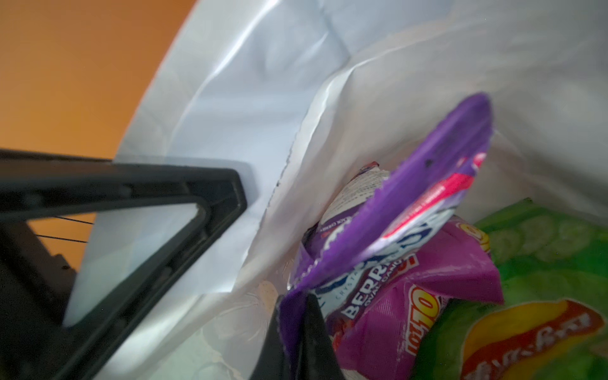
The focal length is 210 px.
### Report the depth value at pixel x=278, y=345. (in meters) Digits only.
0.065

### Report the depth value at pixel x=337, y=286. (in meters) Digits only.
0.090

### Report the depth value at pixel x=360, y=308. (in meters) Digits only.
0.114

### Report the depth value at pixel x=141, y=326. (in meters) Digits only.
0.074

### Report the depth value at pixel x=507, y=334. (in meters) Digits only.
0.125

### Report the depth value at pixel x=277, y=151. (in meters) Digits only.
0.080

